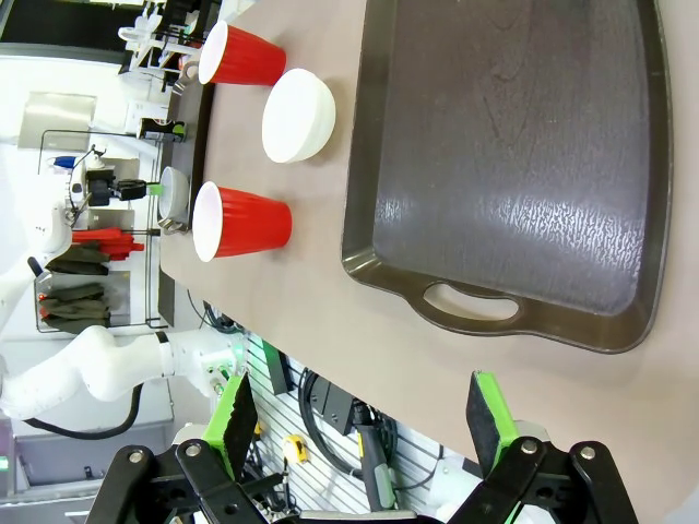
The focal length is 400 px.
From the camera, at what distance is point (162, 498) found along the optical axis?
0.086m

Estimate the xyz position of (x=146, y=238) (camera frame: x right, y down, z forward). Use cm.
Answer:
(-201.2, -31.6, 355.7)

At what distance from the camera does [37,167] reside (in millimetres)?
2674

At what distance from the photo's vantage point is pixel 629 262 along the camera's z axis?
0.212 metres

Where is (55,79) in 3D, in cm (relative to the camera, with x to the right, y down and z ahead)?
(-266.3, -172.7, 254.2)

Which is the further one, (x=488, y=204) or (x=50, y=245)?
(x=50, y=245)

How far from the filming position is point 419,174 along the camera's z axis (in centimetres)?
34.5

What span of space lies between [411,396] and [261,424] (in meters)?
0.659

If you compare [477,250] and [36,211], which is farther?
[36,211]

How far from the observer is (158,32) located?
205.3cm

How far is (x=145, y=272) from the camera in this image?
3646 mm

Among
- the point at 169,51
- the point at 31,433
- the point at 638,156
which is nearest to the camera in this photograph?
the point at 638,156

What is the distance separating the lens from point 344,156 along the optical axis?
42.6 centimetres

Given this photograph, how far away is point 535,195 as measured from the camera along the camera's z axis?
263 mm

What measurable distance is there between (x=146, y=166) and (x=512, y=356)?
3848 millimetres

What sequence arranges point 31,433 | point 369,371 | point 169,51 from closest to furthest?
point 369,371
point 169,51
point 31,433

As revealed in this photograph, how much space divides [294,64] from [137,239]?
3579mm

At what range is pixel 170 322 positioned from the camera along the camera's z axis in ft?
12.290

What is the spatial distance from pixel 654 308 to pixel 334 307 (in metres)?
0.328

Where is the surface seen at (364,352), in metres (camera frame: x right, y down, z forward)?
(0.015, 0.085, 0.408)

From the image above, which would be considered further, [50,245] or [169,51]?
[169,51]

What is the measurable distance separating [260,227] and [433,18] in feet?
1.013

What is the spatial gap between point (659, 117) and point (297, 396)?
29.61 inches
